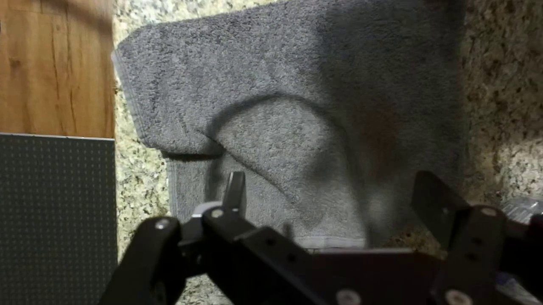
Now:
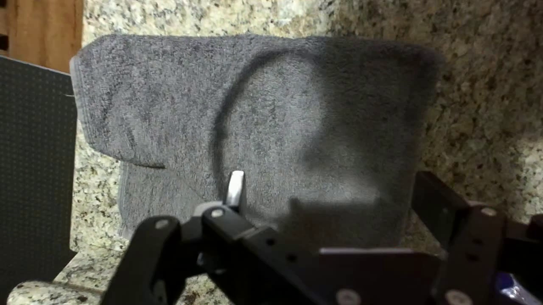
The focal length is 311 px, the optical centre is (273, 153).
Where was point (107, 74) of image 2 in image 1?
[150, 62]
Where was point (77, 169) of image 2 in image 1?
[120, 182]
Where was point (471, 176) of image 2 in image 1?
[513, 102]
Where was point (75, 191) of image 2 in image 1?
[121, 208]
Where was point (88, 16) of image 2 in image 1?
[119, 13]
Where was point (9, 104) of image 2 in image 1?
out of view
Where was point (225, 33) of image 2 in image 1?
[257, 5]
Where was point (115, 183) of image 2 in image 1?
[163, 188]
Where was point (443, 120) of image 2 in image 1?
[475, 51]
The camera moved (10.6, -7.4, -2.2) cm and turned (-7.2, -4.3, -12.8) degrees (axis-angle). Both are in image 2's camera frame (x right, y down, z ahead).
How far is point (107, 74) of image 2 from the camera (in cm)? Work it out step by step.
In image 1: (150, 62)
Lens distortion: small
With the camera's turn undone = (150, 62) rotated by (7.2, 4.3, 12.8) degrees = (199, -3)
Shift in x = 199 - 107 = 92 px
Pixels from centre = 199 - 273 = -74 px
Depth = (focal length * move right - pixels from centre * move ahead) / shift = (311 * 10.6 - (-74) * (-2.2)) / 92 = (3296.6 - 162.8) / 92 = 3133.8 / 92 = 34.1 cm
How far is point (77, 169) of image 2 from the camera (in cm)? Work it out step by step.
In image 1: (120, 182)
Lens distortion: small
With the camera's turn undone = (120, 182) rotated by (7.2, 4.3, 12.8) degrees = (149, 112)
Shift in x = 149 - 77 = 72 px
Pixels from centre = 149 - 273 = -124 px
Depth = (focal length * move right - pixels from centre * move ahead) / shift = (311 * 10.6 - (-124) * (-2.2)) / 72 = (3296.6 - 272.8) / 72 = 3023.8 / 72 = 42.0 cm
